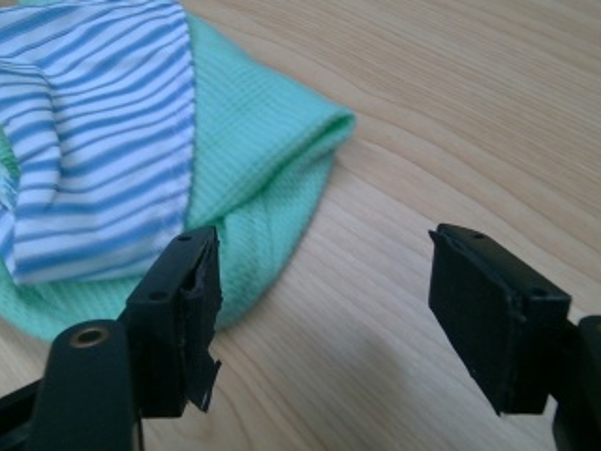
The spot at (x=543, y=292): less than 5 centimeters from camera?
Nope.
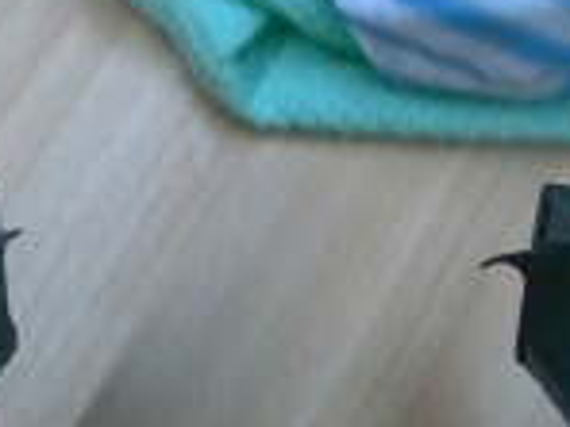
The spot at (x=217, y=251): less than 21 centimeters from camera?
Yep.
